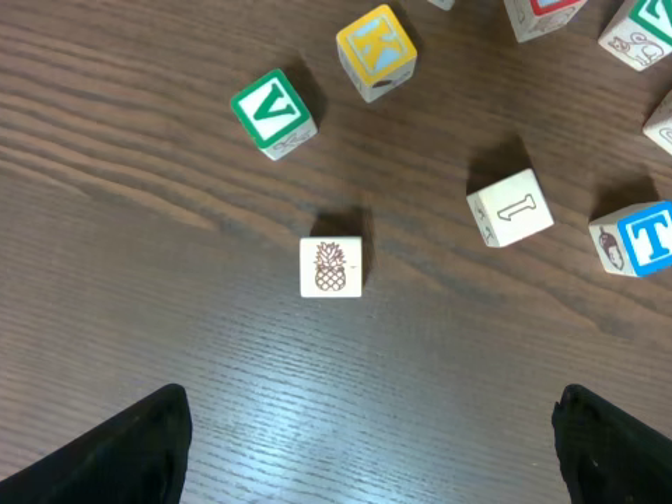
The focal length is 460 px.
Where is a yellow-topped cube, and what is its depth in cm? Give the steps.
Position in the image: (375, 49)
Edges: (347, 71), (406, 35)
Apparent size = sqrt((406 - 347)^2 + (71 - 35)^2) = 69 px
Real size ≈ 3.3 cm
Depth = focal length * real size / apparent size = 460 * 3.3 / 69 = 22.0 cm
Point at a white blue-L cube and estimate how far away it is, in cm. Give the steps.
Position in the image: (640, 240)
Edges: (628, 208), (653, 272)
Apparent size = sqrt((653 - 628)^2 + (272 - 208)^2) = 69 px
Real size ≈ 3.4 cm
Depth = focal length * real size / apparent size = 460 * 3.4 / 69 = 22.7 cm
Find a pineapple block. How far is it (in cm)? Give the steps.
Position in the image: (329, 254)
Edges: (301, 267), (361, 267)
Apparent size = 361 - 301 = 60 px
Real size ≈ 3.0 cm
Depth = focal length * real size / apparent size = 460 * 3.0 / 60 = 23.0 cm
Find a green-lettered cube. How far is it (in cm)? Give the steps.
Position in the image: (273, 114)
Edges: (253, 84), (295, 146)
Apparent size = sqrt((295 - 253)^2 + (146 - 84)^2) = 75 px
Real size ≈ 3.6 cm
Depth = focal length * real size / apparent size = 460 * 3.6 / 75 = 22.1 cm
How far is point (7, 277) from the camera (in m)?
0.256
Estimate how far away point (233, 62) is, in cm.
25.2
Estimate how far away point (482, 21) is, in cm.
25.1
